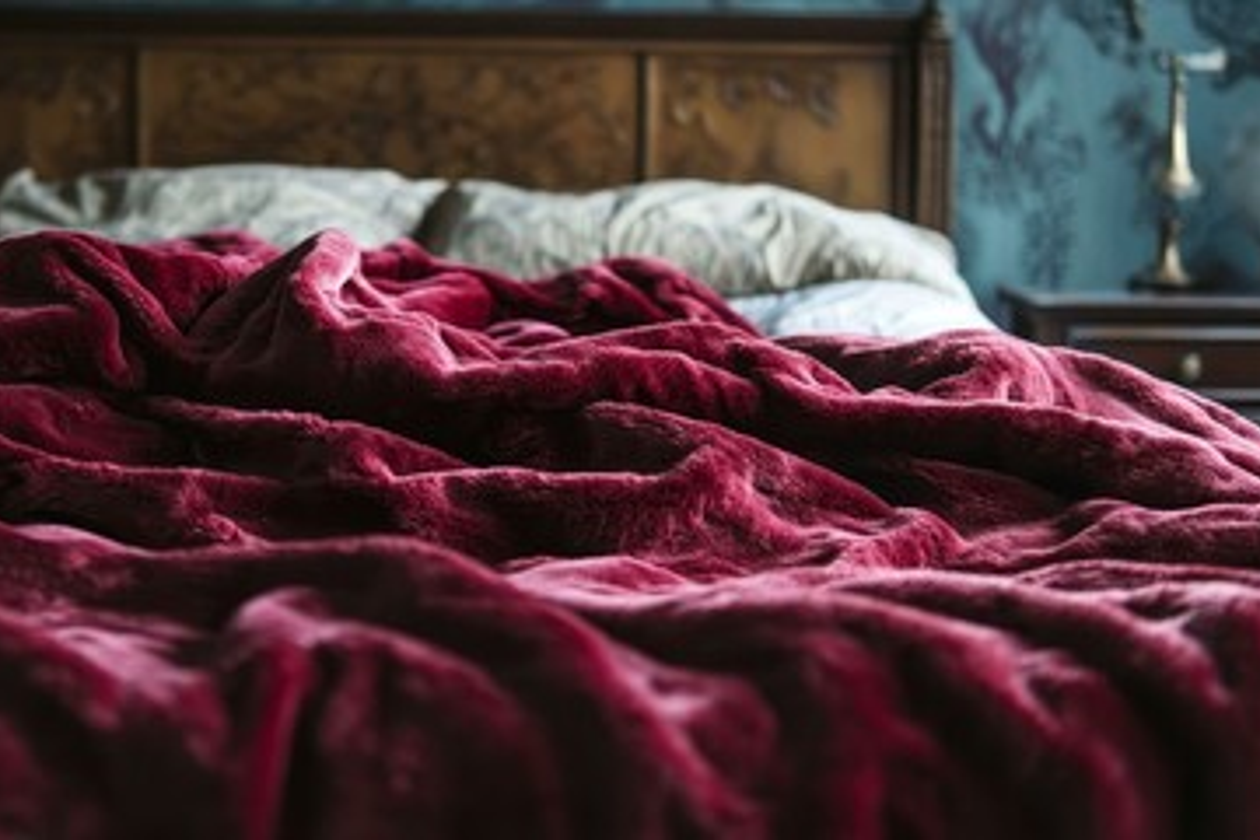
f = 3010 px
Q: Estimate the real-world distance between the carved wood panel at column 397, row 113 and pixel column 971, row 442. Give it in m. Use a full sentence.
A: As the crow flies, the carved wood panel at column 397, row 113 to pixel column 971, row 442 is 1.74 meters.
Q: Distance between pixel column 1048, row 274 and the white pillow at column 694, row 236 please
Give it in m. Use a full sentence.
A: Taking depth into account, pixel column 1048, row 274 and the white pillow at column 694, row 236 are 0.81 meters apart.
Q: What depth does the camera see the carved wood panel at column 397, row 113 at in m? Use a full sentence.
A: By my estimate, the carved wood panel at column 397, row 113 is 4.30 meters from the camera.
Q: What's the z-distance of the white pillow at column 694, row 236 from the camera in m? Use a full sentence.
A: The estimated depth of the white pillow at column 694, row 236 from the camera is 3.90 meters.
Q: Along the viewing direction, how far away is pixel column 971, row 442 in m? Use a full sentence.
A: Seen from the camera, pixel column 971, row 442 lies at a depth of 2.72 meters.
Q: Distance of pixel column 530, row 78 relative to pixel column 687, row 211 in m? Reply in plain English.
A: Straight-line distance, pixel column 687, row 211 to pixel column 530, row 78: 0.46 meters.
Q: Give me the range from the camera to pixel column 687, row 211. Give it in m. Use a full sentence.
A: By my estimate, pixel column 687, row 211 is 3.95 meters from the camera.
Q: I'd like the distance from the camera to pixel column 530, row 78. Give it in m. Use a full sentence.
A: The distance from the camera to pixel column 530, row 78 is 4.30 meters.
